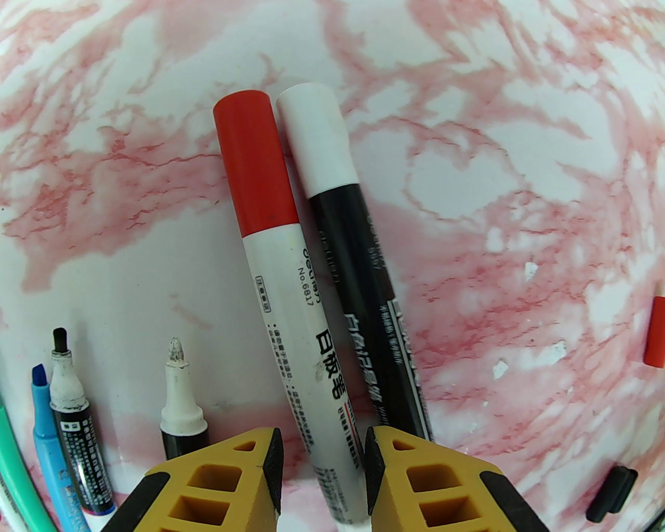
lens-to-spot at pixel (x=504, y=295) distance: 10.8 centimetres
distance from camera to the spot at pixel (x=317, y=80): 10.0 centimetres
Euclidean the spot at pixel (x=387, y=331)–the spot at pixel (x=356, y=398): 2.9 centimetres
spatial distance the spot at pixel (x=475, y=242) to the spot at pixel (x=386, y=359): 4.9 centimetres
camera depth of the spot at pixel (x=386, y=359): 8.8 centimetres
